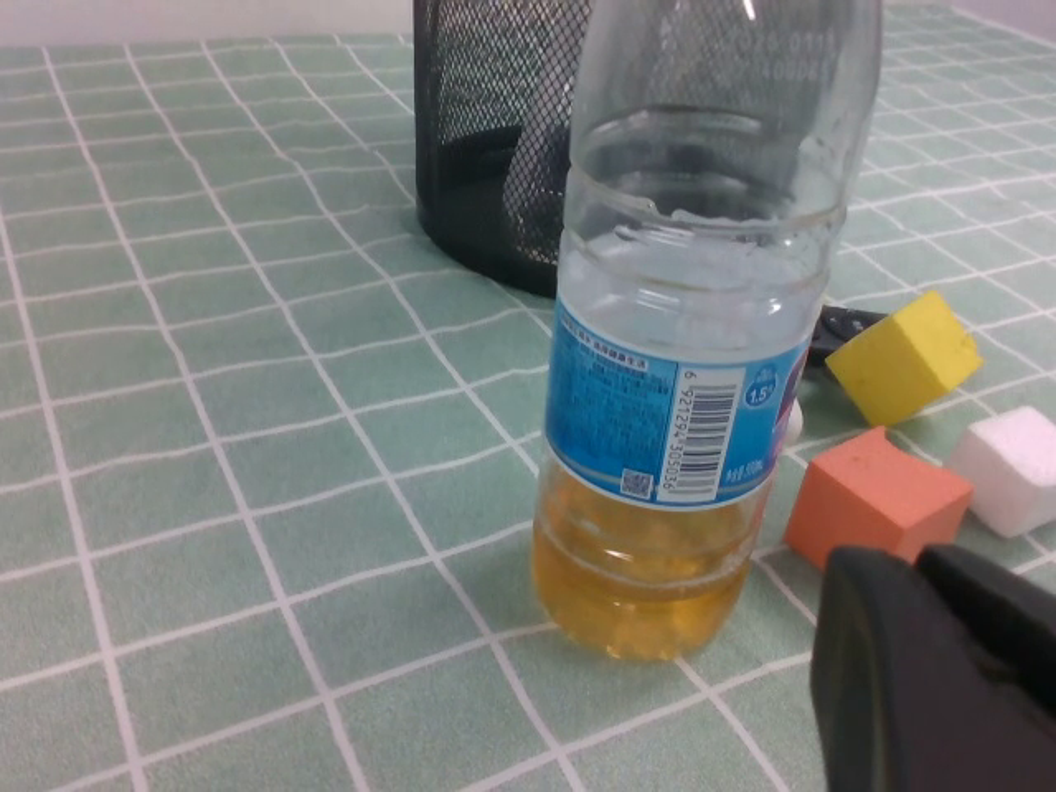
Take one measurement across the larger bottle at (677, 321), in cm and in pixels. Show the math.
Real size ~ 5.7 cm
Edge pixels: (556, 310), (809, 334)
Size in the image = sqrt((809 - 556)**2 + (334 - 310)**2) = 254 px
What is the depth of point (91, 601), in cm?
28.0
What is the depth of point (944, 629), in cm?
8.9
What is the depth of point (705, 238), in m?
0.204
